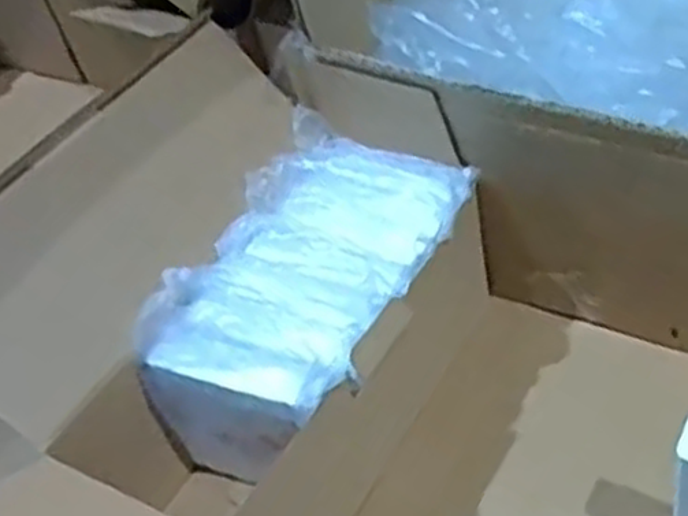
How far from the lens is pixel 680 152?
1.297 ft

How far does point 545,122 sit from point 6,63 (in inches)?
20.92

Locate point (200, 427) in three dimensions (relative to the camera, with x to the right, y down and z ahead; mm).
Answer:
(-65, 78, 458)

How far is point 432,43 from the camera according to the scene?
1.511 ft

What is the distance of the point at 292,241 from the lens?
46.4 cm

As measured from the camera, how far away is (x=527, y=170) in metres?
0.456

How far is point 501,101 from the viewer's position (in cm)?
43.1

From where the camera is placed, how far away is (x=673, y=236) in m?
0.440

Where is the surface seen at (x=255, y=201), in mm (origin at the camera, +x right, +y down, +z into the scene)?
(-43, -28, 484)

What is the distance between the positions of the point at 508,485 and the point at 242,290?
0.158 m

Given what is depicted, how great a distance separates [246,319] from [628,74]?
0.659ft

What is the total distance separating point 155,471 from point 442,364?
0.153 metres

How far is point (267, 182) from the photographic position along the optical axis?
19.09 inches

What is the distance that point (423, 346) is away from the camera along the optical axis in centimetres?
51.1

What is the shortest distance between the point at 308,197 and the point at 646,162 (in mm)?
170

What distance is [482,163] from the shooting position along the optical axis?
46.5 cm

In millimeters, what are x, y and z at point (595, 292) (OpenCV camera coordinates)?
(134, 18, 497)
